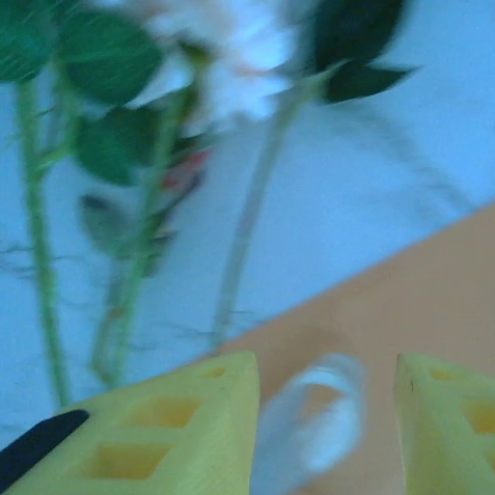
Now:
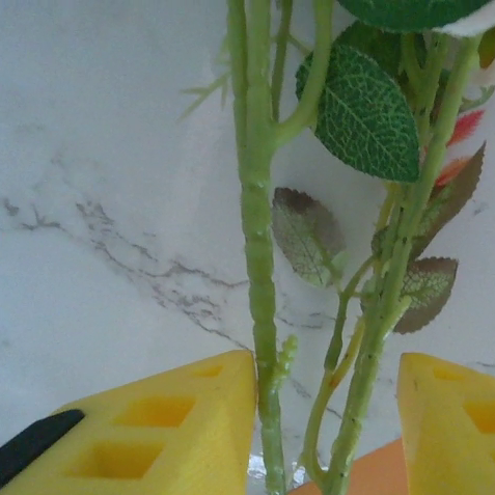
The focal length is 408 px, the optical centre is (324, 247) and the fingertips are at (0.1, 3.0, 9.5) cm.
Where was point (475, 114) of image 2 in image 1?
[201, 153]
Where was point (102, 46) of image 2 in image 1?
out of view
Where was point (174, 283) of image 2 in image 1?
[9, 258]
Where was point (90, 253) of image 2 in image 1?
out of view
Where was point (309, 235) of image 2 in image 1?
[108, 224]
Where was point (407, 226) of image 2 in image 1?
[146, 211]
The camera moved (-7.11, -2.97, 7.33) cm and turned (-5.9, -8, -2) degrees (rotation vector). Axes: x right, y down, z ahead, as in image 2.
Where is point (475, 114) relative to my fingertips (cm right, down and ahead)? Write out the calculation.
In image 1: (201, 153)
Lens distortion: small
With the camera's turn undone = (201, 153) rotated by (5.9, 8, 2) degrees = (262, 108)
Disparity in x = 262 - 475 = -213 px
Pixels from centre = 262 - 324 = -62 px
Depth = (focal length × move right - pixels from centre × move ahead) / disparity = (408 × (-7.11) - (-62) × 7.33) / (-213) = (-2900.88 - (-454.46)) / (-213) = -2446.42 / (-213) = 11.5 cm
Right of the camera = (x - centre x) × depth / focal length = (475 - 324) × 11.5 / 408 = 4.3 cm
Down from the camera = (y - centre y) × depth / focal length = (114 - 247) × 11.5 / 408 = -3.7 cm
Offset = (right, down, depth) - fingertips = (4.3, -3.7, 11.5) - (0.1, 3.0, 9.5) = (4.2, -6.7, 2.0) cm
If I closed now, would that point be between the fingertips? no
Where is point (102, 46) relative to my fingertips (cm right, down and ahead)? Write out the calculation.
In image 1: out of view, so can't triangulate
Depth ≈ 10.5 cm
Right of the camera ≈ -5.8 cm
Down from the camera ≈ -5.3 cm
Offset = (right, down, depth) - fingertips = (-5.8, -5.3, 10.5) - (0.1, 3.0, 9.5) = (-5.9, -8.3, 1.0) cm
If I closed now, would that point be between the fingertips? no
